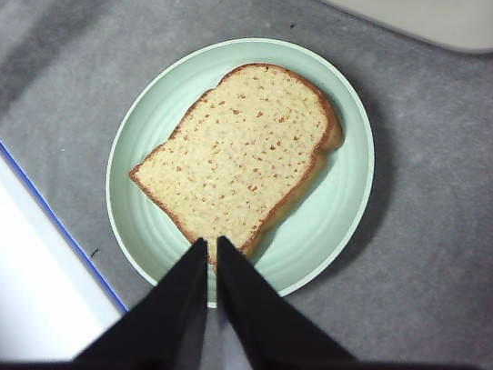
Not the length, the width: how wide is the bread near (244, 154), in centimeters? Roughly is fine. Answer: ~14cm.
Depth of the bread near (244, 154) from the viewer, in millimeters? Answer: ~293mm.
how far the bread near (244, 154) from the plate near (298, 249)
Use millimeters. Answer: ~75mm.
